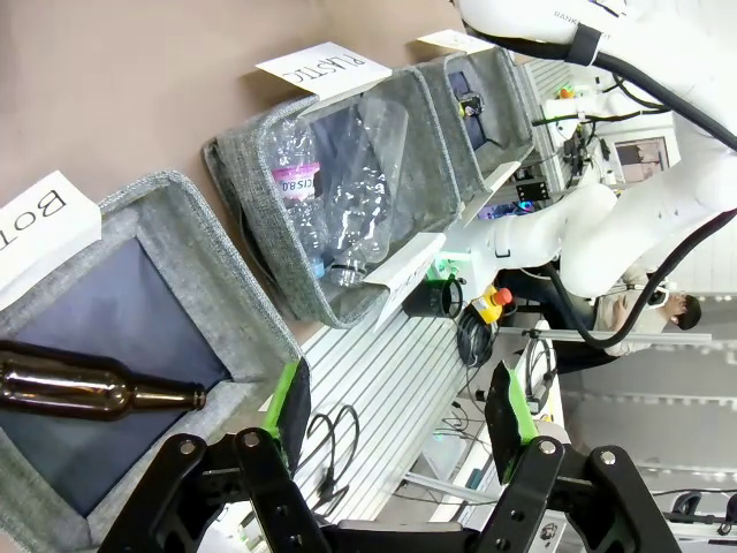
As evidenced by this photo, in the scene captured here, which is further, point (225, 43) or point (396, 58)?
point (396, 58)

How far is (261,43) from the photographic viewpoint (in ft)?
1.369

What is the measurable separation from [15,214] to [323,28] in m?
0.430

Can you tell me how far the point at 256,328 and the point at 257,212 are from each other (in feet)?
0.344

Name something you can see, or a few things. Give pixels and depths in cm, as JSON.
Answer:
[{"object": "BOTTLE basket", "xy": [230, 288], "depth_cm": 34.7}]

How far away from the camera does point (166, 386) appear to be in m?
0.357

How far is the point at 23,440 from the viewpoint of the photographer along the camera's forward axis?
0.834ft

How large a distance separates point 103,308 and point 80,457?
0.140 meters

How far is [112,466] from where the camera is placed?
1.040 ft

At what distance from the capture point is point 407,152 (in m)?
0.551

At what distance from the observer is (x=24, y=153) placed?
26.8 cm

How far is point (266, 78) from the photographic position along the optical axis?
1.398 feet

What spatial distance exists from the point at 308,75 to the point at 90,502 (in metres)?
0.459

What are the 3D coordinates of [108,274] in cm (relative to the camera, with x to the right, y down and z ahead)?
(-22.3, -1.0, 32.7)

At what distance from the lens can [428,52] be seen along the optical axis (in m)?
0.635

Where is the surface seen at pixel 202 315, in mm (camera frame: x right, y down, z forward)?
(-153, 29, 388)

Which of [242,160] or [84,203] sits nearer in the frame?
[84,203]
